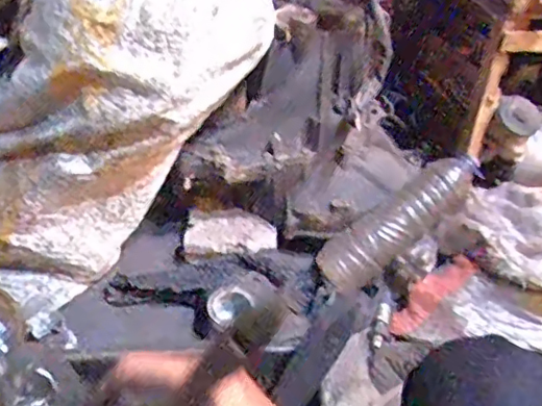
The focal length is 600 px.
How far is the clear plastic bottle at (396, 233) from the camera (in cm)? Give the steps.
Opposite edges: (322, 281), (477, 165)
True span ~ 32.3 cm
Span in the image = sqrt((477 - 322)**2 + (281 - 165)**2) = 194 px
Distance = focal length * true span / span in the image = 600 * 32.3 / 194 = 99.9 cm
